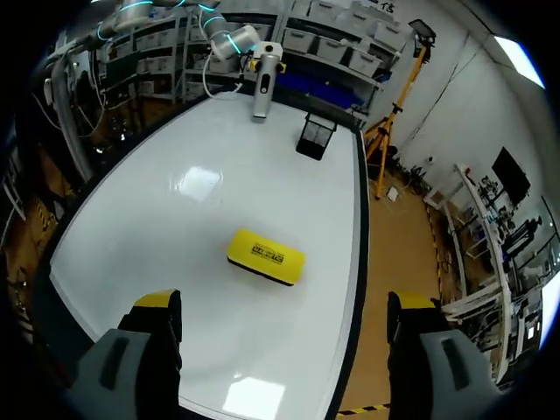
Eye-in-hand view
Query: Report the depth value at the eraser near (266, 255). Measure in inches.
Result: 10.1 in from the camera.
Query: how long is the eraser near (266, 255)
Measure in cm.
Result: My estimate is 11.1 cm.
